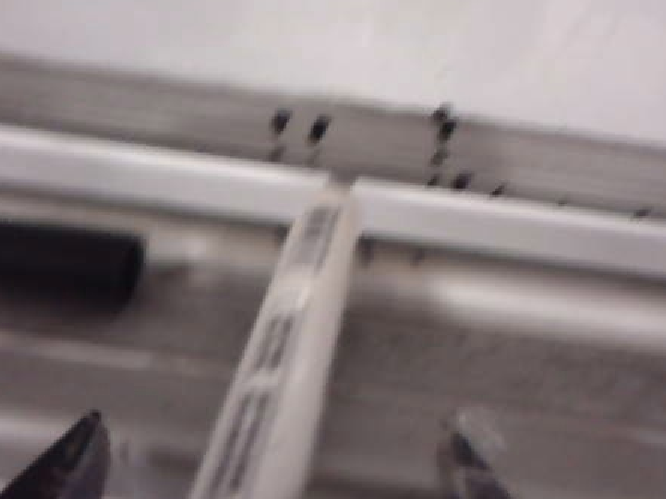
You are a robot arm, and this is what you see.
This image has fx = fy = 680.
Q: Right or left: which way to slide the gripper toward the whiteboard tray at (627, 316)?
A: Right.
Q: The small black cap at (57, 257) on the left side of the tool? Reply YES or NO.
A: YES.
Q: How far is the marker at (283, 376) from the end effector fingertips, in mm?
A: 12 millimetres.
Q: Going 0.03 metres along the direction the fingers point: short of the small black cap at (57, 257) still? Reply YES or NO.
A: YES.
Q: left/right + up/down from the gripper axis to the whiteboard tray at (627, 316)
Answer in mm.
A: 75 millimetres to the right / 28 millimetres down.
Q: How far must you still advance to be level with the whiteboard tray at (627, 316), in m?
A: 0.057 metres.
